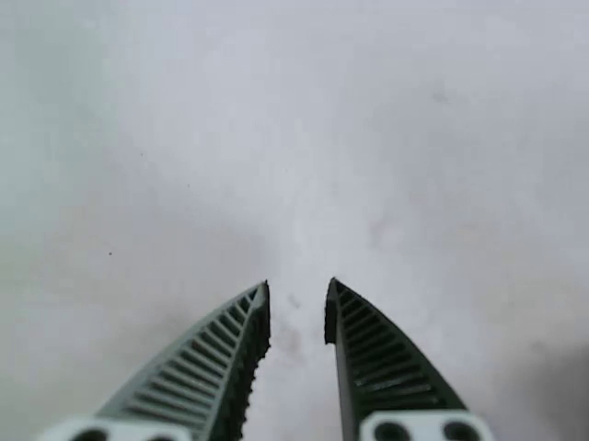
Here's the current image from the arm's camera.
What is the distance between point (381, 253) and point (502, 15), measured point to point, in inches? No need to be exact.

4 inches

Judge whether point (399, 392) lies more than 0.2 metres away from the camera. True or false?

false

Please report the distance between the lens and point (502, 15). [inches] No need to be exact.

7 inches

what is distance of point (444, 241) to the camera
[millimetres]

170 millimetres

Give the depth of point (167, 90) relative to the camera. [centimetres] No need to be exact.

17 centimetres

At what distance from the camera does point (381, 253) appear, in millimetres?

168 millimetres

